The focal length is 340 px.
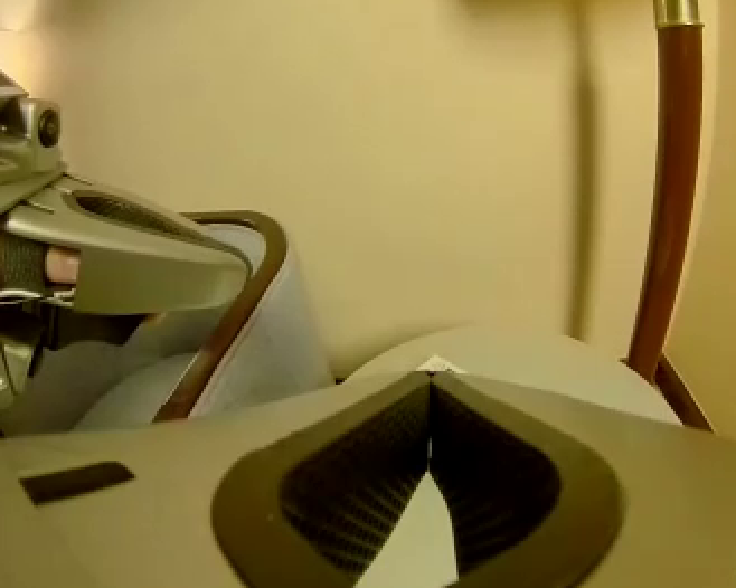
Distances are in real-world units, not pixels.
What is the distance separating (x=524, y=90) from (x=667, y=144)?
32.2 cm

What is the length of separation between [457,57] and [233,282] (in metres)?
0.627

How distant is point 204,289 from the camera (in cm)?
14.8

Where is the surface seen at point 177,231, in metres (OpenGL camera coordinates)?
(-0.091, 0.026, -0.154)

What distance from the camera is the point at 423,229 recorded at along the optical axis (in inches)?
30.43

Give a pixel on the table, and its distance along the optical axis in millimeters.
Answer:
(515, 356), 499 millimeters

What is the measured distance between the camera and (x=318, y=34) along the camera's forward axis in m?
0.554

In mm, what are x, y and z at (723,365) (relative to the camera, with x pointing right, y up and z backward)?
(852, -248, -587)

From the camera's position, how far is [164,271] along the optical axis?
13.1 centimetres

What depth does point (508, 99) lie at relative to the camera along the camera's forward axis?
1.827 feet

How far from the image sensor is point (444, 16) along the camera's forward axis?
0.486 m

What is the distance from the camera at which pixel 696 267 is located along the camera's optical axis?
0.655 meters

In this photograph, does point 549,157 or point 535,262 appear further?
point 535,262

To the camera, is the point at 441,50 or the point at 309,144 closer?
the point at 441,50

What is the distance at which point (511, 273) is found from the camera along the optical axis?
0.803m

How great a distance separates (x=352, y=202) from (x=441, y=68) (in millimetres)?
362

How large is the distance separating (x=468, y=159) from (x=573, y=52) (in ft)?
1.051

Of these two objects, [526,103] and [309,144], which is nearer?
[526,103]
